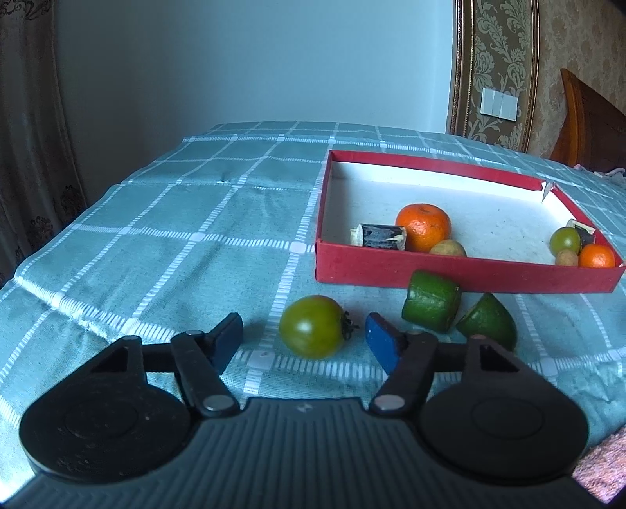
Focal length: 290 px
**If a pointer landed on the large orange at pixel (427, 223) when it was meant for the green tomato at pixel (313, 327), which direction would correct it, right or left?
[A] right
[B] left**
[B] left

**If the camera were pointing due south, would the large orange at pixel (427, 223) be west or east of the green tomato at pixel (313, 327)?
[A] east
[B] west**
[B] west

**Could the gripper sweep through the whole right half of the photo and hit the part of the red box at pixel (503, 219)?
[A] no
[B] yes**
[B] yes

